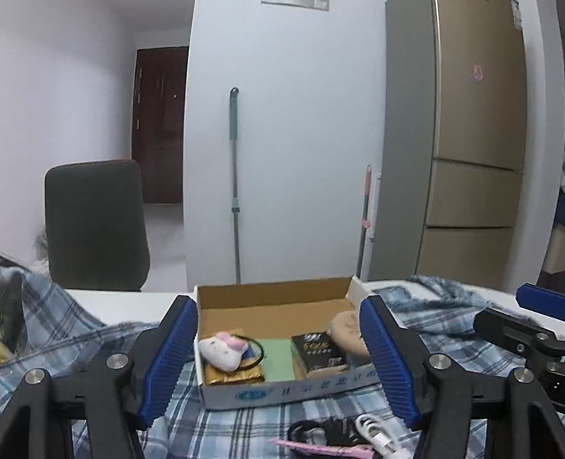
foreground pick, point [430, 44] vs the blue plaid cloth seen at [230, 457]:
the blue plaid cloth seen at [230, 457]
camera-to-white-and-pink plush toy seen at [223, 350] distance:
0.273 metres
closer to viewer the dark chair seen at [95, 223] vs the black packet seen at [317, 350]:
the black packet
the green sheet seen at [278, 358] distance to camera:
0.329 metres
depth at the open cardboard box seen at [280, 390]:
0.262 metres
